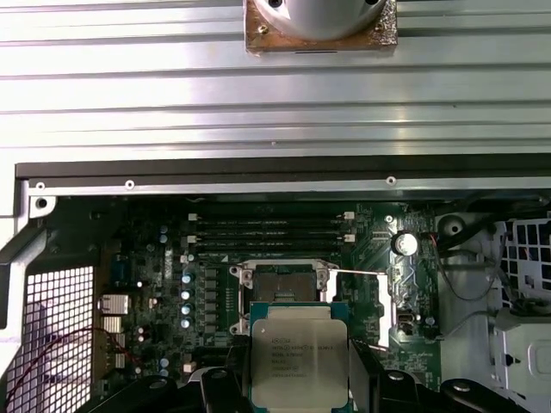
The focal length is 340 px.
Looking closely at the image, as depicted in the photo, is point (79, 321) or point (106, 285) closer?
point (79, 321)

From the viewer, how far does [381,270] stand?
0.320 meters

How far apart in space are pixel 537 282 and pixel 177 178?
291 millimetres

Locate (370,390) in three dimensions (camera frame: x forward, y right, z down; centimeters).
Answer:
(11.1, 3.2, 5.9)

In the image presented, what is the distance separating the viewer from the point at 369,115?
35.3 centimetres

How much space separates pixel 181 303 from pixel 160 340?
0.039 meters

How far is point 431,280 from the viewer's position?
0.318m

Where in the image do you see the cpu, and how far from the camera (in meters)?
[298,354], 0.152 meters

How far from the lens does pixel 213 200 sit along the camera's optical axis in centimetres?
33.1

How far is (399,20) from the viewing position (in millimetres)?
357

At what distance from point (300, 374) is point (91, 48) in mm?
397

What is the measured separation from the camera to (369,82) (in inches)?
14.00

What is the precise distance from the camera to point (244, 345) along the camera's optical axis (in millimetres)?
146

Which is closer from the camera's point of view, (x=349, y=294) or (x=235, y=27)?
(x=349, y=294)

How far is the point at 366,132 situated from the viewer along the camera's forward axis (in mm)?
352

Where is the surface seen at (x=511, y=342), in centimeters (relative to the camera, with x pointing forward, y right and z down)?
(23.3, 16.4, 9.1)

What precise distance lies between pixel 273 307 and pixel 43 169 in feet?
0.478

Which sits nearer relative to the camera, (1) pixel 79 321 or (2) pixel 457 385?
(2) pixel 457 385
